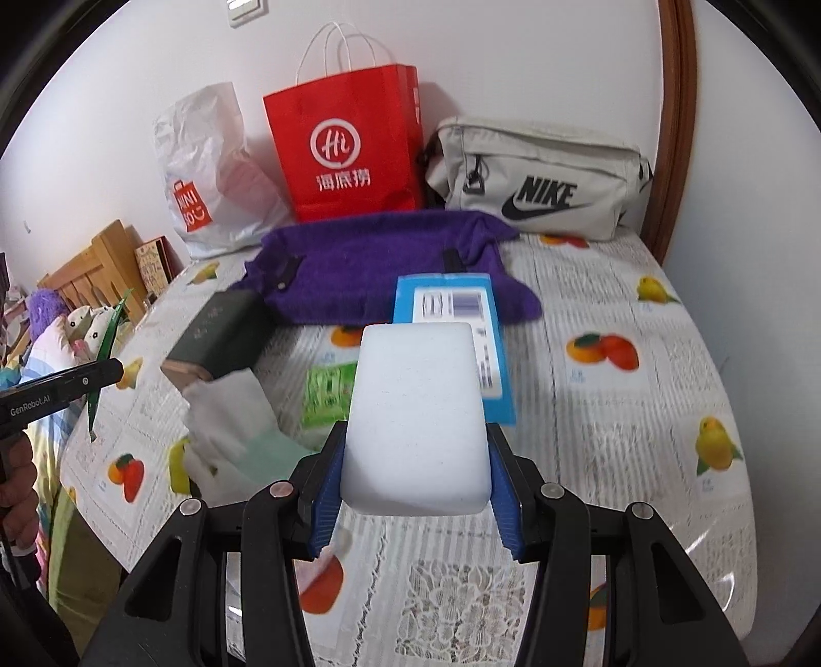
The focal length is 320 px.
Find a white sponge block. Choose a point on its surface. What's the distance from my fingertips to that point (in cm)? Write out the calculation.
Where the fingertips would meet: at (420, 436), depth ≈ 12.9 cm
White sponge block: at (417, 457), depth ≈ 10.1 cm
Ahead = object depth - fingertip depth = 10.1 - 12.9 = -2.8 cm
Right of the fingertips ≈ -0.1 cm
Down from the fingertips ≈ -0.1 cm
Straight-line distance = √(ahead² + right² + down²) = √((-2.8)² + (-0.1)² + (-0.1)²) = 2.8 cm
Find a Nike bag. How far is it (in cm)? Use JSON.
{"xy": [548, 179], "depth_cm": 38.7}
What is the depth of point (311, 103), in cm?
35.5
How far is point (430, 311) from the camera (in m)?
0.261
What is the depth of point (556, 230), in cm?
43.9
